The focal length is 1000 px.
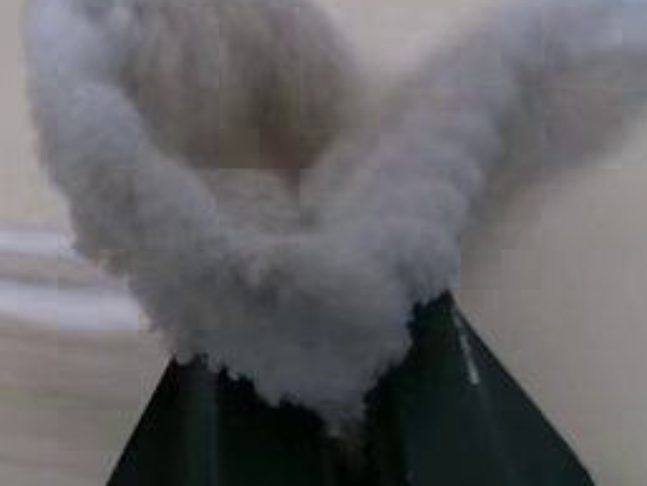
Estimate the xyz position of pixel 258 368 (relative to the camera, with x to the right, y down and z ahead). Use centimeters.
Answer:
(-0.5, 0.8, 6.7)

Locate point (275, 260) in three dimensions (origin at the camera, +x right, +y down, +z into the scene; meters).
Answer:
(-0.003, 0.001, 0.069)

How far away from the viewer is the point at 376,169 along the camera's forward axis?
0.079m

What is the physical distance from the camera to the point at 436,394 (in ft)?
0.220

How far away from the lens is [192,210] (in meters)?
0.072

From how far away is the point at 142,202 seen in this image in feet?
0.240

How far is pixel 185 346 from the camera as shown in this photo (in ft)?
0.235

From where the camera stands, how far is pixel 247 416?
0.215 ft

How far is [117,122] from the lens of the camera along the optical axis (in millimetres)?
78

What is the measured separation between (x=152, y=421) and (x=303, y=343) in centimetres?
1.1

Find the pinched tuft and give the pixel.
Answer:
(245, 159)

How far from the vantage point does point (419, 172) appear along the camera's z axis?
0.079m

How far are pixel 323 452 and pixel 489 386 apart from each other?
12 millimetres
